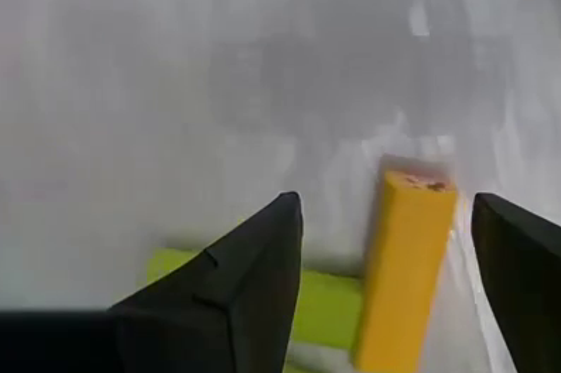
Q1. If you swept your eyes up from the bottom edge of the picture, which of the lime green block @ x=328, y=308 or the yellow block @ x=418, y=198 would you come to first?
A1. The lime green block.

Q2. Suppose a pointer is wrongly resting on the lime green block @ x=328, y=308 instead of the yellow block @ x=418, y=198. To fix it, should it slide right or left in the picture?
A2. Right.

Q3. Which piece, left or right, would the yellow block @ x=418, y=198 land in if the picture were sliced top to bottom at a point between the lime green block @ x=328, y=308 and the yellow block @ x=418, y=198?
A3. Right.

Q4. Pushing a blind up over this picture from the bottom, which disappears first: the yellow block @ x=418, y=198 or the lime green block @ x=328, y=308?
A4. The lime green block.

